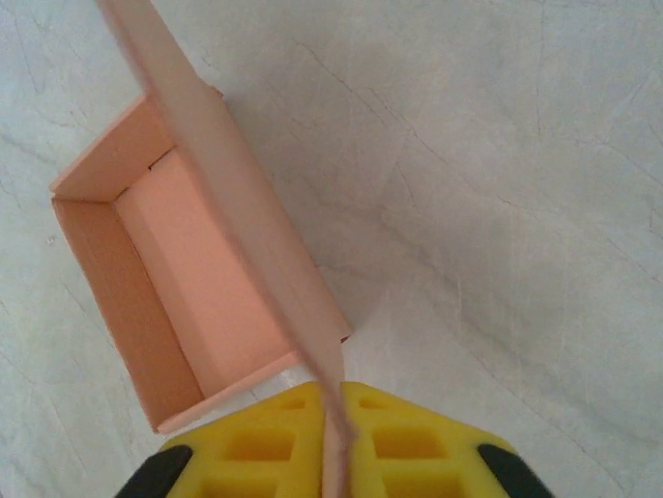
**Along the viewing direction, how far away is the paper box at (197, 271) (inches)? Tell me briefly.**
The paper box at (197, 271) sits 9.3 in from the camera.

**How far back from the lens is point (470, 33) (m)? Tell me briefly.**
Point (470, 33) lies at roughly 0.186 m from the camera.

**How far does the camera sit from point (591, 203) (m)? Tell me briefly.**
The z-distance from the camera to point (591, 203) is 0.172 m.

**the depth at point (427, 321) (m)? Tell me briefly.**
Point (427, 321) has a depth from the camera of 0.197 m.

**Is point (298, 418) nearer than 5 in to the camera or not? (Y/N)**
Y.

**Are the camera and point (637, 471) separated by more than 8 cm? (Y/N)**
Y.

